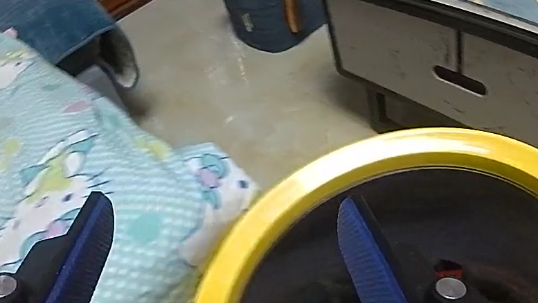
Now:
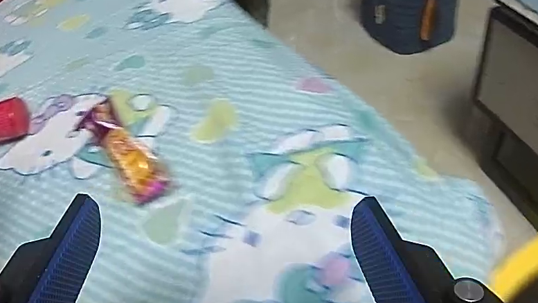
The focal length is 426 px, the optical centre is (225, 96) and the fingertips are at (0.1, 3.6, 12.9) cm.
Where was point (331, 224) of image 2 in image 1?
[59, 202]
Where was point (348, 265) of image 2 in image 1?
[64, 225]
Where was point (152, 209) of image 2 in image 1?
out of view
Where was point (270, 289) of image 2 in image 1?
[17, 252]
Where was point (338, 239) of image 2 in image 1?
[61, 210]
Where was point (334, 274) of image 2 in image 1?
[53, 233]
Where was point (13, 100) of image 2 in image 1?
out of view
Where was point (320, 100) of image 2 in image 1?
[76, 117]
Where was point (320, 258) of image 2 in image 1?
[48, 225]
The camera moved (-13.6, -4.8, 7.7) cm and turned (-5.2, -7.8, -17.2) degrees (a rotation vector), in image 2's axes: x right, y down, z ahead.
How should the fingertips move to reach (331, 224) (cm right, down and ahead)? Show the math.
Same point in image 1: (59, 202)
Lens distortion: too large to triangulate
Estimated depth ≈ 19.7 cm
Right of the camera ≈ 5.2 cm
Down from the camera ≈ 6.3 cm
From the fingertips = (right, down, depth) − fingertips = (5.2, 6.3, 19.7) − (0.1, 3.6, 12.9) = (5.1, 2.7, 6.8) cm
Between the fingers? no
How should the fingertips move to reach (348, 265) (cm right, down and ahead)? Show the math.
Same point in image 1: (64, 225)
Lens distortion: too large to triangulate
Estimated depth ≈ 17.6 cm
Right of the camera ≈ 5.6 cm
Down from the camera ≈ 7.7 cm
From the fingertips = (right, down, depth) − fingertips = (5.6, 7.7, 17.6) − (0.1, 3.6, 12.9) = (5.5, 4.1, 4.7) cm
Between the fingers? no
